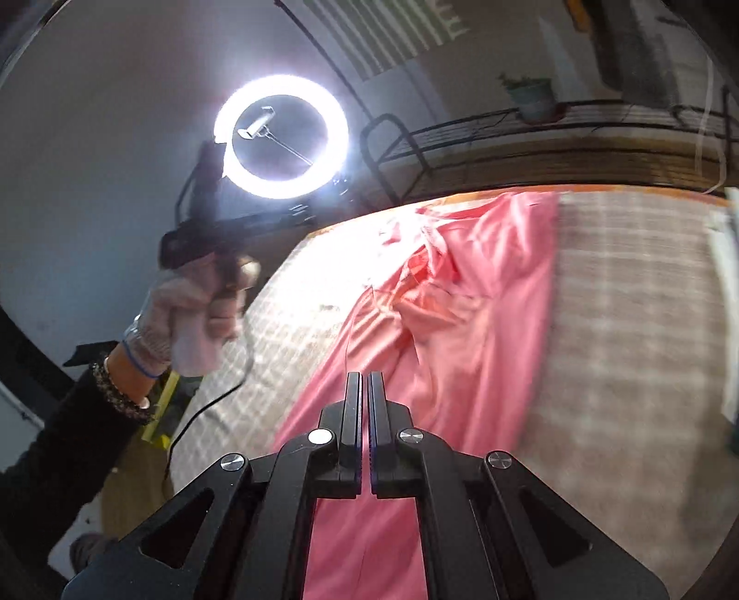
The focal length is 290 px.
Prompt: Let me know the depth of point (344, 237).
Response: About 525 mm.

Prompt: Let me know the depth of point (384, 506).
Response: About 174 mm.

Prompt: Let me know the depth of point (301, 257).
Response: About 589 mm.

